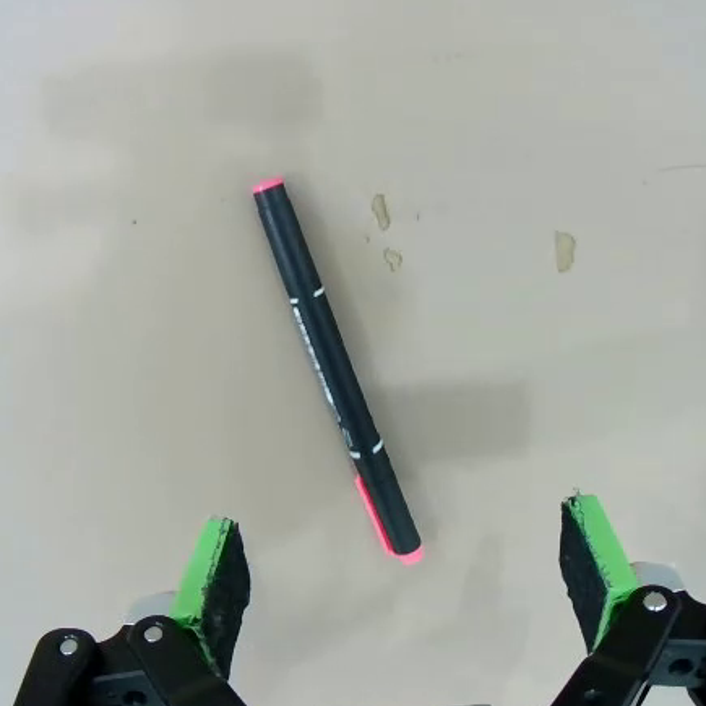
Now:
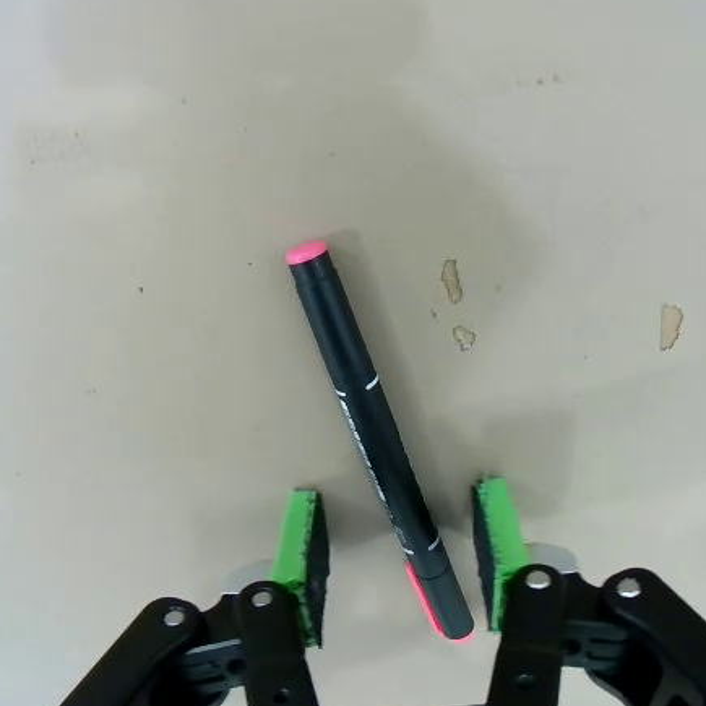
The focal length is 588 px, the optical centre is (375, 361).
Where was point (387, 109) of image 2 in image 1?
[329, 80]
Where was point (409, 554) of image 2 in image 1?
[356, 458]
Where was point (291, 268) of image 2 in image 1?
[255, 196]
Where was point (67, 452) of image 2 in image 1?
[56, 373]
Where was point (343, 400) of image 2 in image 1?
[296, 307]
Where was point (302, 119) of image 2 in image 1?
[266, 87]
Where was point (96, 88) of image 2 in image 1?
[109, 62]
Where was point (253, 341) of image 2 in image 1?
[223, 263]
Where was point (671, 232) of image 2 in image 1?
[557, 173]
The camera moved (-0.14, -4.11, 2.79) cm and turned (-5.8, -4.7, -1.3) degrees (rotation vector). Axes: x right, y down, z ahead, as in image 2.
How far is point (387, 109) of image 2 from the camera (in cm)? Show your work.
Match in image 1: (329, 80)
Lens distortion: too large to triangulate
Depth by eye ~ 11.5 cm
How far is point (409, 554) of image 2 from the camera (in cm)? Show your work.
Match in image 1: (356, 458)
Lens distortion: small
With the camera's turn undone = (356, 458) rotated by (5.8, 4.7, 1.3) degrees = (403, 398)
Disparity in y = 398 - 554 = -156 px
Pixels from centre = 398 - 361 = 37 px
Depth = (focal length * move down - pixels from centre * move ahead) / disparity = (588 * (-4.11) - 37 * 2.79) / (-156) = (-2416.68 - 103.23) / (-156) = -2519.91 / (-156) = 16.2 cm
